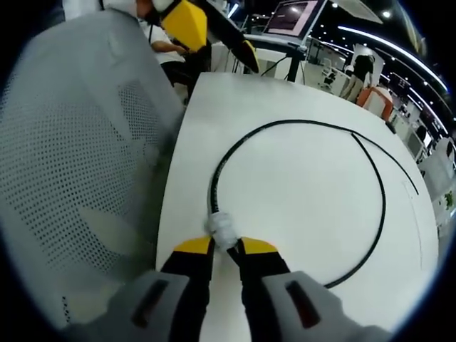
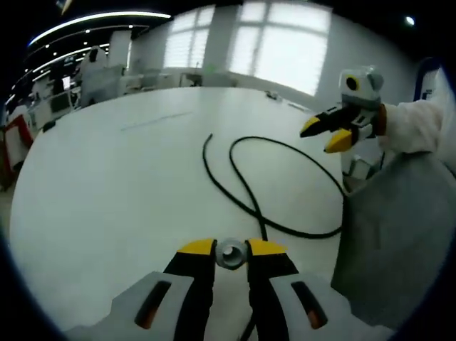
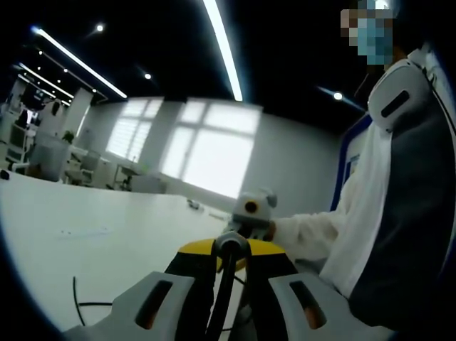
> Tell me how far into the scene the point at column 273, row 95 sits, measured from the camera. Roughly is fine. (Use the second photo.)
about 53 inches
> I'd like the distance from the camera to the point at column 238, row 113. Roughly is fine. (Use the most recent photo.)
about 100 inches
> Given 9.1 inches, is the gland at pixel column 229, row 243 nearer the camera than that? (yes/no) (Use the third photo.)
yes
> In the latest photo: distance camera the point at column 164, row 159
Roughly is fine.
about 105 inches
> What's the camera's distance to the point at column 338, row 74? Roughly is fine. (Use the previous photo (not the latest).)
about 52 inches
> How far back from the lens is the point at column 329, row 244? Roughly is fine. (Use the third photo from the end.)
about 5 inches
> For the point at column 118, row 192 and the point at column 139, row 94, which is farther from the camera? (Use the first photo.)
the point at column 139, row 94
